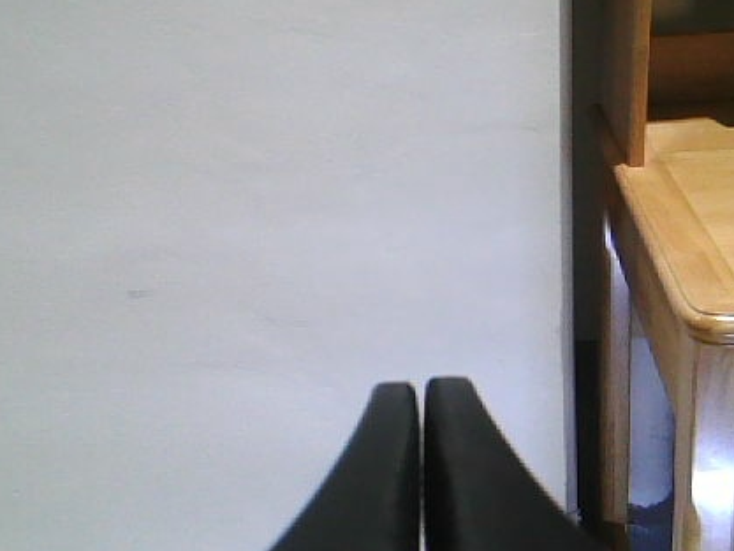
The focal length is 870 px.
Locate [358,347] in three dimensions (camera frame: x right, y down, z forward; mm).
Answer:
(-8, 69, 839)

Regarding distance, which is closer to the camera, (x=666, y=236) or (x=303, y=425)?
(x=666, y=236)

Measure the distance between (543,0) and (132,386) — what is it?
23.26 inches

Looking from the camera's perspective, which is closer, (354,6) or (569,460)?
(354,6)

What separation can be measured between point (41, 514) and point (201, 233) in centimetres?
42.2

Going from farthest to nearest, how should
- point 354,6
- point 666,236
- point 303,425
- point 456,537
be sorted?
point 303,425
point 354,6
point 666,236
point 456,537

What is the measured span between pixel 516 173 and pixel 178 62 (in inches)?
13.13

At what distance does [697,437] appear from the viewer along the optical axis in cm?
58.0

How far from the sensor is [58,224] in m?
0.899

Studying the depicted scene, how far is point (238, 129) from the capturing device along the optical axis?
0.835 m

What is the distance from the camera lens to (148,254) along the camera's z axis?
0.904 m

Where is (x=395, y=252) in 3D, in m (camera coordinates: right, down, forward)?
(0.029, -0.023, 0.878)

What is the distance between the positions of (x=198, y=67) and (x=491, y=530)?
2.566 ft

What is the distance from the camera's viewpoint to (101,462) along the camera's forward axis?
3.374ft

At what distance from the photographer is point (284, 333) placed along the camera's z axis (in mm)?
832

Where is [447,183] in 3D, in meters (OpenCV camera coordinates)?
(0.079, -0.088, 0.837)

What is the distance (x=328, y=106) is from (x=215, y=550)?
48.8 cm

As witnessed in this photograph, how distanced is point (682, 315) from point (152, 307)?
56.5 cm

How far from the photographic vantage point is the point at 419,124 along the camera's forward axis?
0.814 meters

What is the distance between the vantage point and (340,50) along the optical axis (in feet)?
2.601

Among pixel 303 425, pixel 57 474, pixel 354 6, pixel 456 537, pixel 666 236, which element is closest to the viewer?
pixel 456 537

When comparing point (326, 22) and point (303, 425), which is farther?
point (303, 425)

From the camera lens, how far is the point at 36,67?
83.2 cm
